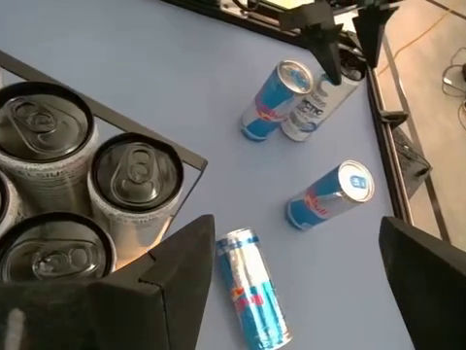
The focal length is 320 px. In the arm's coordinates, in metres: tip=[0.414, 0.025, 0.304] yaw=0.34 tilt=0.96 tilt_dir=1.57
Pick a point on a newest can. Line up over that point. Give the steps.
Newest can: pixel (36, 120)
Where the gripper would land: (170, 314)
Gap right in the image ≈ -0.118 m
Gap up in the image ≈ 0.076 m
Image right, in the arm's axes = (cos(yaw), sin(yaw)) = (cos(0.34), sin(0.34)) = (0.943, 0.333)
Image up, in the arm's axes = (-sin(yaw), cos(yaw)) = (-0.333, 0.943)
Move = gap right × image right + gap up × image up = -0.118 × (0.943, 0.333) + 0.076 × (-0.333, 0.943) = (-0.137, 0.032) m
Target = tip + move = (0.414, 0.025) + (-0.137, 0.032) = (0.277, 0.057) m
Distance to move = √((-0.137)² + 0.032²) = 0.141 m
Lined up to begin with (within 0.02 m)? 0.141 ≥ 0.02, so no
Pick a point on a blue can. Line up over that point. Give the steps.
Blue can: pixel (343, 190)
Where the gripper would land: (170, 314)
Gap right in the image ≈ 0.148 m
Gap up in the image ≈ 0.124 m
Image right, in the arm's axes = (cos(yaw), sin(yaw)) = (cos(0.34), sin(0.34)) = (0.943, 0.333)
Image up, in the arm's axes = (-sin(yaw), cos(yaw)) = (-0.333, 0.943)
Move = gap right × image right + gap up × image up = 0.148 × (0.943, 0.333) + 0.124 × (-0.333, 0.943) = (0.098, 0.166) m
Target = tip + move = (0.414, 0.025) + (0.098, 0.166) = (0.512, 0.191) m
Distance to move = √(0.098² + 0.166²) = 0.193 m
Lined up to begin with (within 0.02 m)? 0.193 ≥ 0.02, so no
